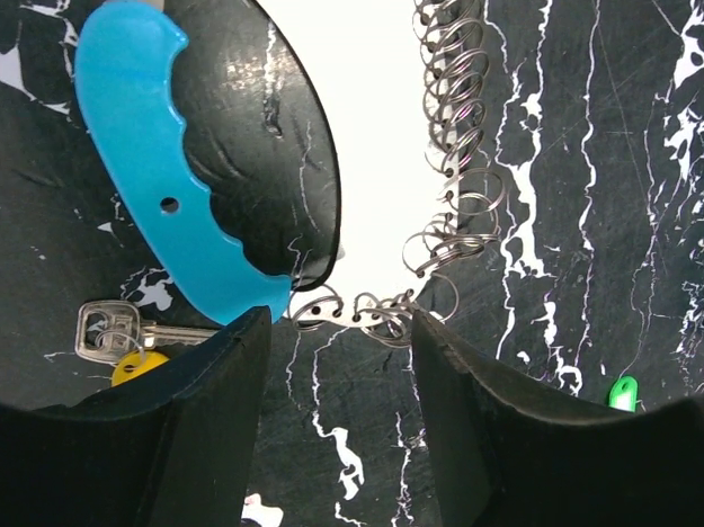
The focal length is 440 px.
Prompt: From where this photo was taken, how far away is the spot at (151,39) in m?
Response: around 0.127 metres

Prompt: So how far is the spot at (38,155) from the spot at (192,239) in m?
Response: around 0.051 metres

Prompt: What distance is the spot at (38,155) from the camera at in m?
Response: around 0.133 metres

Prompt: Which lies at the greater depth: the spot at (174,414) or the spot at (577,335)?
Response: the spot at (577,335)

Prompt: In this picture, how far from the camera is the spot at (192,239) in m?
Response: around 0.151 metres

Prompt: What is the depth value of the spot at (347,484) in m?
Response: around 0.233 metres

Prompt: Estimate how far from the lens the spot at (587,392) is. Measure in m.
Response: around 0.277 metres

